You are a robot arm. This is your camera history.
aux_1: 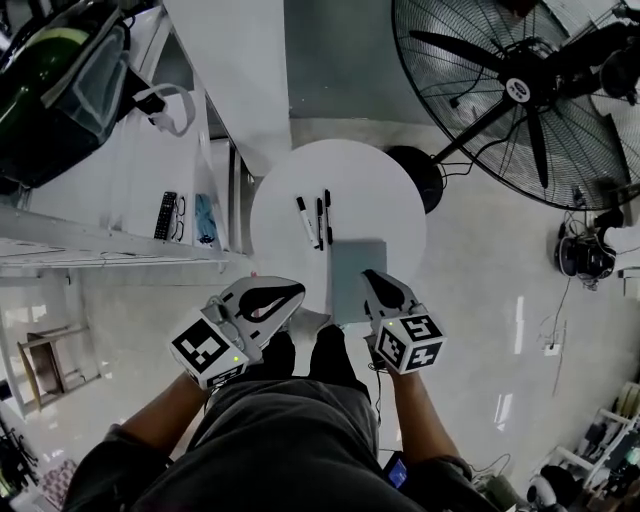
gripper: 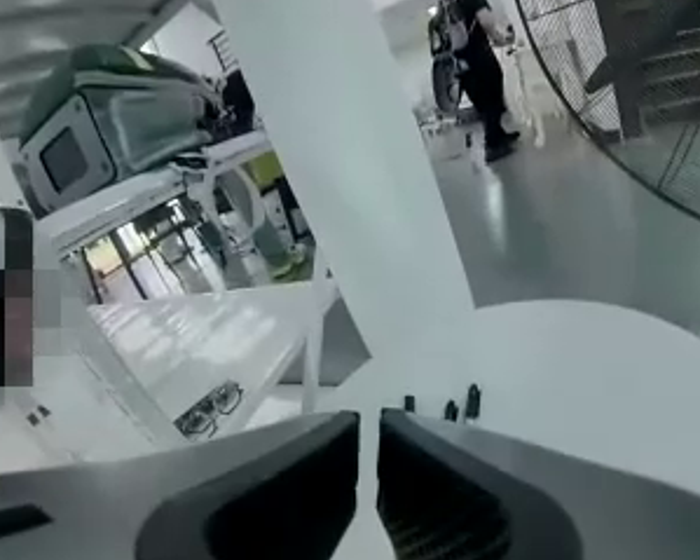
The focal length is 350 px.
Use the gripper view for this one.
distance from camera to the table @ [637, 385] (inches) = 11.4
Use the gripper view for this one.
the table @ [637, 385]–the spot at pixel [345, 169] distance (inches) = 21.3
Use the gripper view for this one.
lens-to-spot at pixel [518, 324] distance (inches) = 17.4
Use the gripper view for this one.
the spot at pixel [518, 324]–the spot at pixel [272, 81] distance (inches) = 22.2
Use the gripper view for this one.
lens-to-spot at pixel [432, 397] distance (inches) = 15.9
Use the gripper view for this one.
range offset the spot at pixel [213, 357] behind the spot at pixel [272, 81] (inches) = 9.6
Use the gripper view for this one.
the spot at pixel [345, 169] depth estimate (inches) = 24.3
